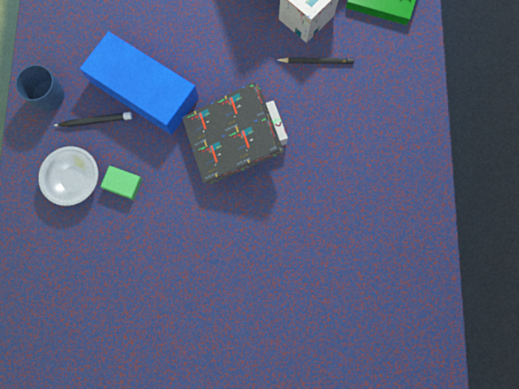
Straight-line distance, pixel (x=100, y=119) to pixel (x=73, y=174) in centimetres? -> about 9.1 cm
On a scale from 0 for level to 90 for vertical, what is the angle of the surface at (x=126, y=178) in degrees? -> about 0 deg
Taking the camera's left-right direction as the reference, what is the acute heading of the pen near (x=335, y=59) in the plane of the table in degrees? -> about 2 deg
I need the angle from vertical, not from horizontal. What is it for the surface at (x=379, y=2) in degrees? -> about 90 deg
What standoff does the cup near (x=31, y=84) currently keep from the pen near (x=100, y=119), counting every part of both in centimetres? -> about 2.4 cm
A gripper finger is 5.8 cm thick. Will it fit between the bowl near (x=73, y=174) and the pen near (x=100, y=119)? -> nope
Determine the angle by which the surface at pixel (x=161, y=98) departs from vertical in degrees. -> about 90 deg
